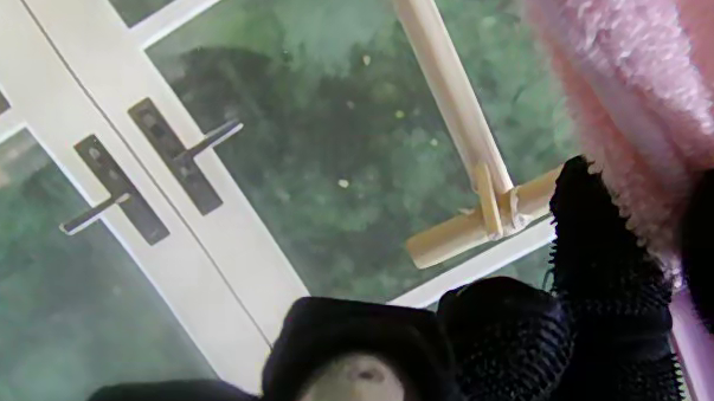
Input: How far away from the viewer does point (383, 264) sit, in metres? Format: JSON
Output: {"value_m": 0.410}
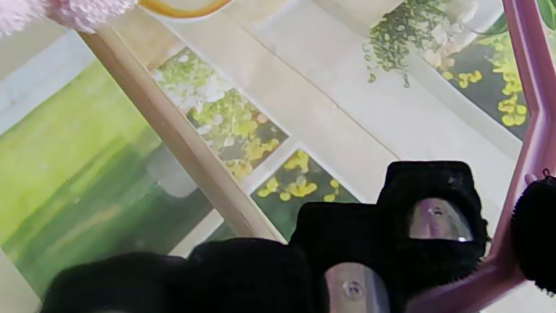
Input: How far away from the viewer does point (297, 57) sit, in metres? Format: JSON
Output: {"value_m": 0.350}
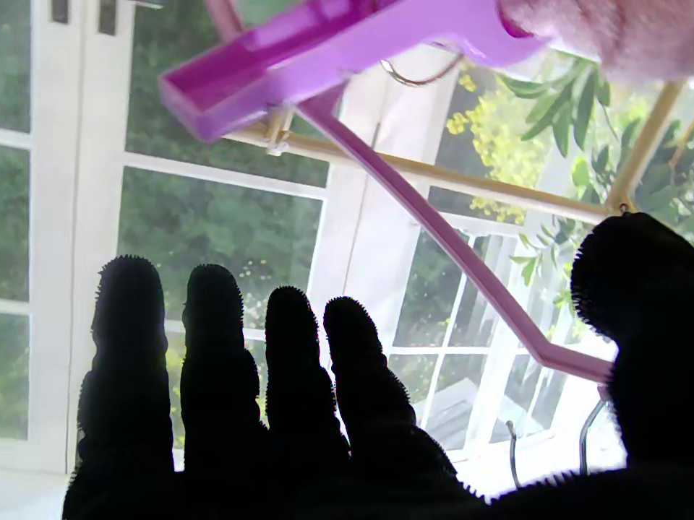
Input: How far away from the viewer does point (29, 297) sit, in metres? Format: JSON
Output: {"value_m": 0.419}
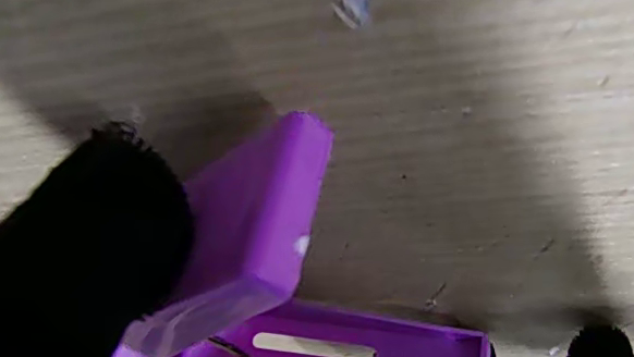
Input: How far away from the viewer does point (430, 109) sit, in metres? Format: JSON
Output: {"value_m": 0.093}
